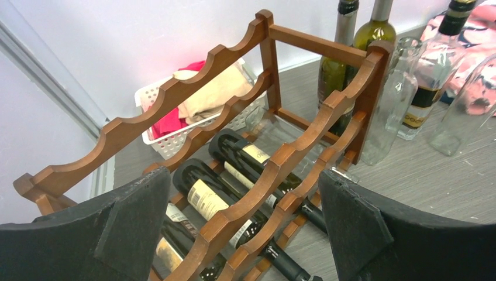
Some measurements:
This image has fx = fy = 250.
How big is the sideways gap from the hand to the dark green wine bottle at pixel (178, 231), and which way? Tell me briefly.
11.0 cm left, approximately.

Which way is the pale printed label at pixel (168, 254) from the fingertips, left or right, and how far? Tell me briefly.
12.3 cm left, more or less.

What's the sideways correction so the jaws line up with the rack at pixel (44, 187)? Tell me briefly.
That's 23.2 cm left.

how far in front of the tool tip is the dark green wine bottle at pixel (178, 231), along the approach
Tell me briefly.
Close to 6.9 cm.

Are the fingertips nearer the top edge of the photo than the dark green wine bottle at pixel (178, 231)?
Yes.

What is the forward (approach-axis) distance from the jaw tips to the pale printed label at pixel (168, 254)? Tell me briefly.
About 3.6 cm, forward only.

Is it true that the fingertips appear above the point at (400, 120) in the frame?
No.

